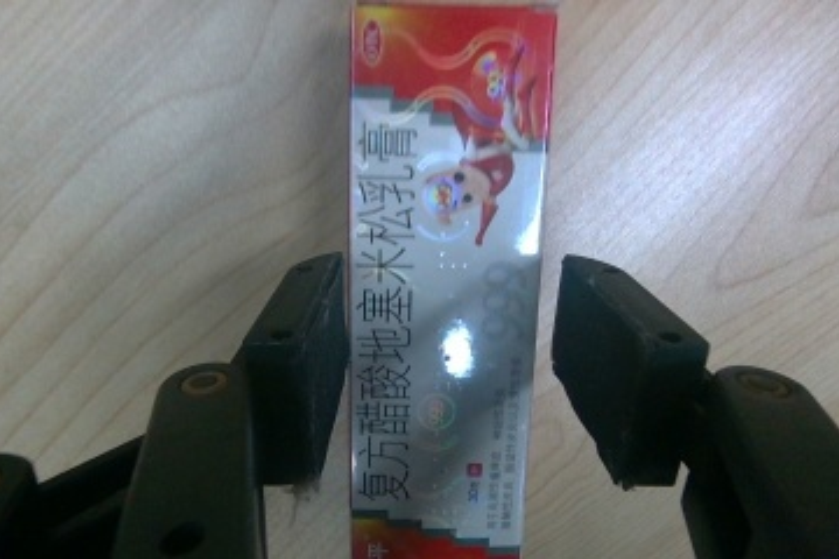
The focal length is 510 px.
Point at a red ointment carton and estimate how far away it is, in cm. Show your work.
Position in the image: (448, 269)
Edges: (351, 279), (540, 284)
Span in the image = √((540 − 351)² + (284 − 279)²) = 189 px
Actual span ≈ 3.3 cm
Distance from the camera = focal length × actual span ÷ span in the image = 510 × 3.3 ÷ 189 = 8.9 cm
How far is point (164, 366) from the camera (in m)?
0.132
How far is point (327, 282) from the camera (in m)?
0.091
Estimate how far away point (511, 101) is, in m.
0.082
